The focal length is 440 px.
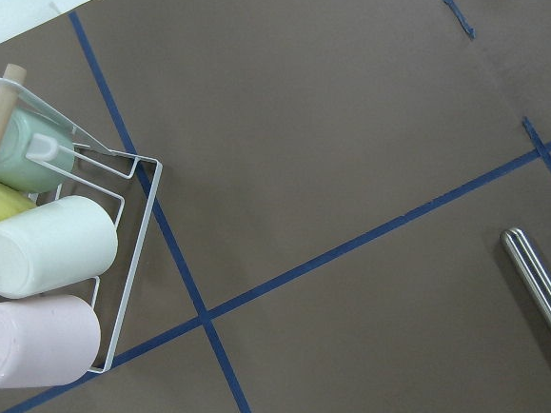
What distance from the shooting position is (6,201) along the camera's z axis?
0.362 metres

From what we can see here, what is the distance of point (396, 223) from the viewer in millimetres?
465

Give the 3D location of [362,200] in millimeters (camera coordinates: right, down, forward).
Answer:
(93, -7, 472)

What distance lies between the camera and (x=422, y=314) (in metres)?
0.445

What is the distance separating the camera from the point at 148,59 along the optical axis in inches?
20.57

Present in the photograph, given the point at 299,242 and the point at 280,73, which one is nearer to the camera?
the point at 299,242

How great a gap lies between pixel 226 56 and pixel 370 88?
6.67 inches

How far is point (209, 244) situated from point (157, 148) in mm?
124

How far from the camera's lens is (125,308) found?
46.6 cm

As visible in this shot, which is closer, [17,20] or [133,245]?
[133,245]

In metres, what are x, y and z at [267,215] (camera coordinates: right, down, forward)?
(-0.008, 0.010, 0.476)

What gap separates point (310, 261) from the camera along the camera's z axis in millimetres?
464

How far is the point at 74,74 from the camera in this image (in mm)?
526

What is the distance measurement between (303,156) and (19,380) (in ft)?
1.070

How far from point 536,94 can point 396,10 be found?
0.182 m

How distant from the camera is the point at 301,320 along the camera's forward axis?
1.484 feet

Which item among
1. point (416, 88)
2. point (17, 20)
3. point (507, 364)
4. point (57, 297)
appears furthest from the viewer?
point (17, 20)

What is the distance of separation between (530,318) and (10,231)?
1.543ft

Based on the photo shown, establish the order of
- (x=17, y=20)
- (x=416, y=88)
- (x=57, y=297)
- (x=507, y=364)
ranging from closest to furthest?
(x=57, y=297), (x=507, y=364), (x=416, y=88), (x=17, y=20)

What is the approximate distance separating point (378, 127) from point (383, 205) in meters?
0.087

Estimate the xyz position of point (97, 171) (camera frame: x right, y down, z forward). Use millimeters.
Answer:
(-198, -39, 499)

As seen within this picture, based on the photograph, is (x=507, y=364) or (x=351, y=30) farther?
(x=351, y=30)

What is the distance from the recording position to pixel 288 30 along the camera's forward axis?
1.697 ft
